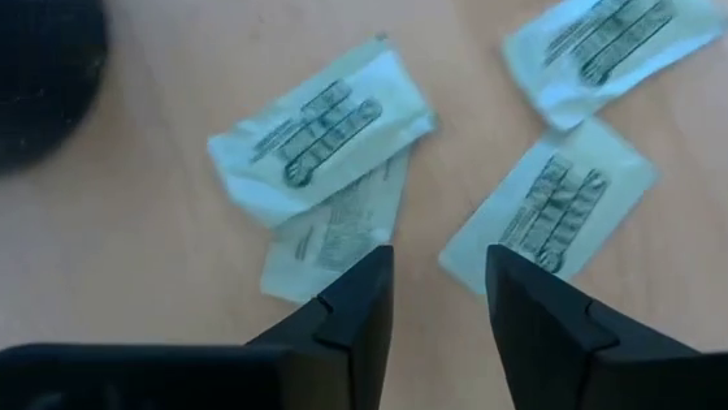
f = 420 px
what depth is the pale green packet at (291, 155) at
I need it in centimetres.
around 13 cm

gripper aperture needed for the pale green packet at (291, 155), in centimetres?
around 3 cm

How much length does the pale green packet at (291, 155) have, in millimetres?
around 66 mm

